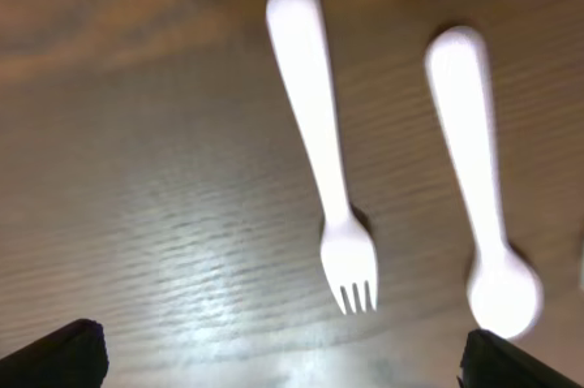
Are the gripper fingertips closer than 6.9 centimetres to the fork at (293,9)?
no
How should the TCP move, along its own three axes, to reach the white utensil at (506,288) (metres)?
The gripper should go 0.113 metres right, 0.056 metres down and 0.104 metres forward.
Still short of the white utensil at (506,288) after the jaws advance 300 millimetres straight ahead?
no
